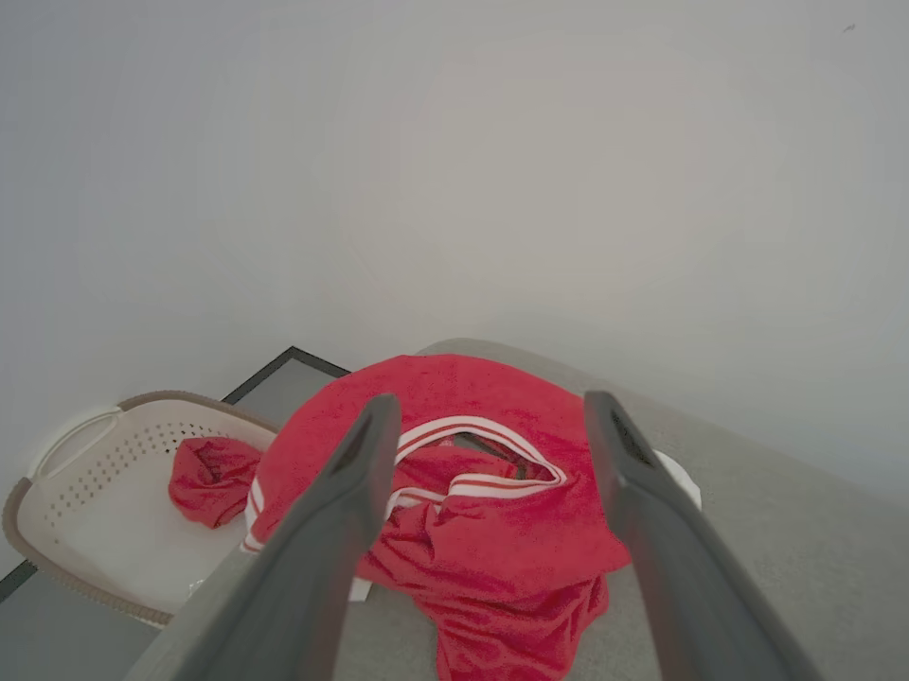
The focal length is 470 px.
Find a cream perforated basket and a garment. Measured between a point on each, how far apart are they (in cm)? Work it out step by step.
Cream perforated basket: at (97, 526), depth: about 56.7 cm
Garment: at (214, 460), depth: about 59.8 cm
Offset across the image: about 16.0 cm
Depth offset = 59.8 - 56.7 = 3.1 cm
Straight-line distance = sqrt(offset across the image^2 + depth offset^2) = sqrt(16.0^2 + 3.1^2) = 16.3 cm
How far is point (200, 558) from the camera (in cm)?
55.2
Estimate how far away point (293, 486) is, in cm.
28.6
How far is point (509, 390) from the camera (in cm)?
37.5
